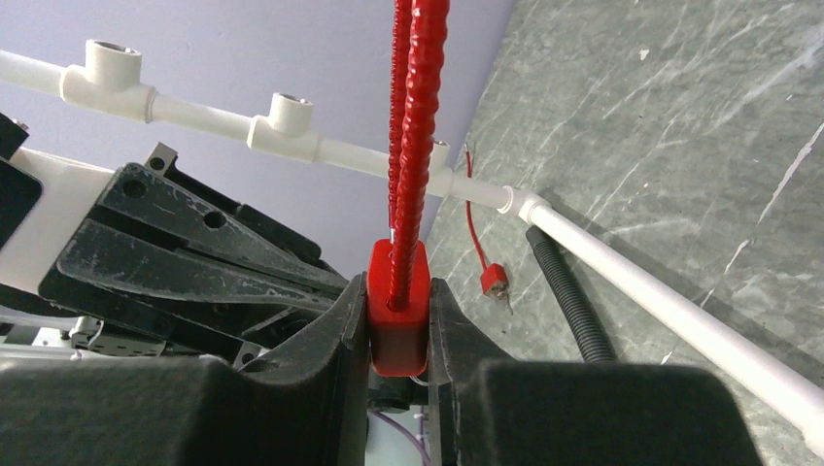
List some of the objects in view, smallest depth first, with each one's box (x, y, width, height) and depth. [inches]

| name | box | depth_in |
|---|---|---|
| white PVC pipe frame | [0, 41, 824, 416] | 13.7 |
| black corrugated tube | [526, 226, 91, 136] | 14.8 |

